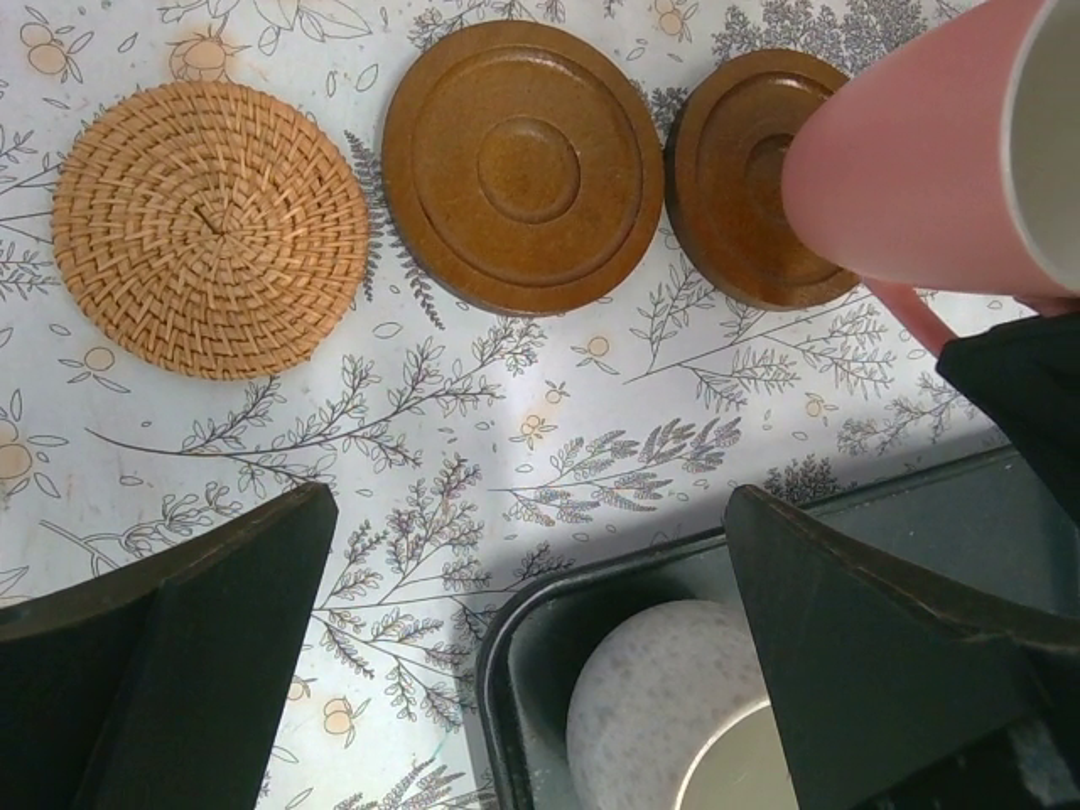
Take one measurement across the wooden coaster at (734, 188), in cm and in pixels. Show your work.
True size ≈ 10.6 cm
Opposite edges: (751, 53), (765, 309)
Size in pixels = √((765 - 751)² + (309 - 53)²) = 256 px
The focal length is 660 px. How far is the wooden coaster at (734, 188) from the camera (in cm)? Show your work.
Distance = focal length × true size / size in pixels = 660 × 10.6 / 256 = 27.3 cm
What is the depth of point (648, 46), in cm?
26.8
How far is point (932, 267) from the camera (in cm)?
19.0
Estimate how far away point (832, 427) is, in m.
0.299
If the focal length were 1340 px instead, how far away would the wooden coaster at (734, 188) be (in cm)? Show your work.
Distance = focal length × true size / size in pixels = 1340 × 10.6 / 256 = 55.5 cm
